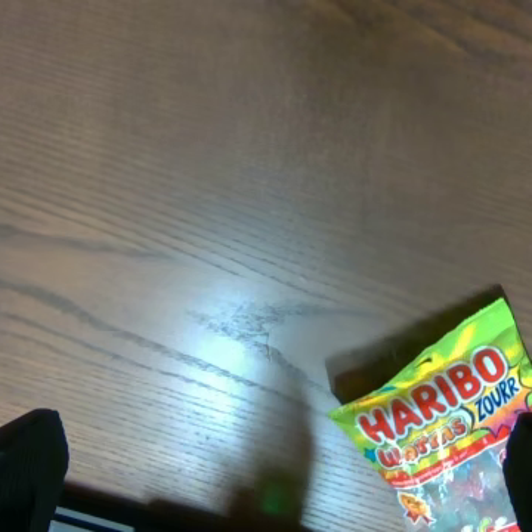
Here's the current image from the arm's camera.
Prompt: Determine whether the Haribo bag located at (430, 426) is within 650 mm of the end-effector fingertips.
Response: yes

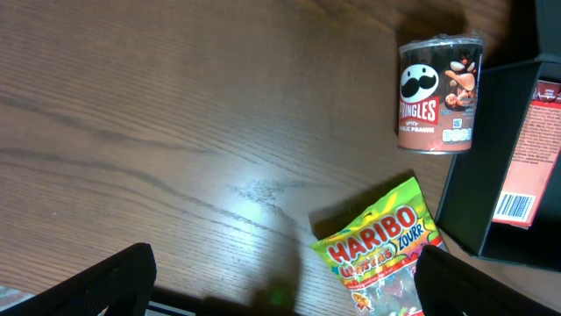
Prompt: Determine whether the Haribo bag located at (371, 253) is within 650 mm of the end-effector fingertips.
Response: yes

